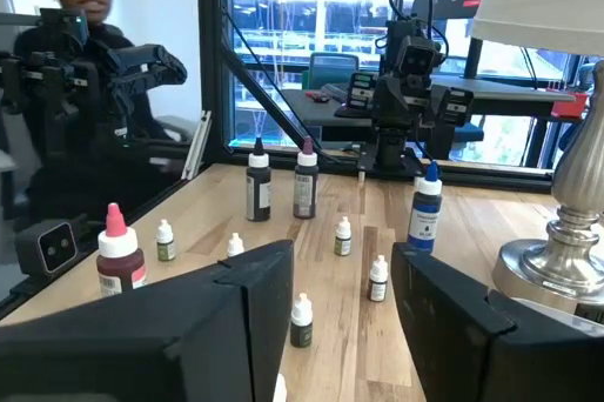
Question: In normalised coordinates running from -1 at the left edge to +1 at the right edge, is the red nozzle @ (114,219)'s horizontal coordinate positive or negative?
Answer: negative

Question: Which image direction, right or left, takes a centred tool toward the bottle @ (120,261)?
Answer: left

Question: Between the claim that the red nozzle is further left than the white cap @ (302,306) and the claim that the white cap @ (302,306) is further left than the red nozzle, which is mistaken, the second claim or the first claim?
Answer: the second claim

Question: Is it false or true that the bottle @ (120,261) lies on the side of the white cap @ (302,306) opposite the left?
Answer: false

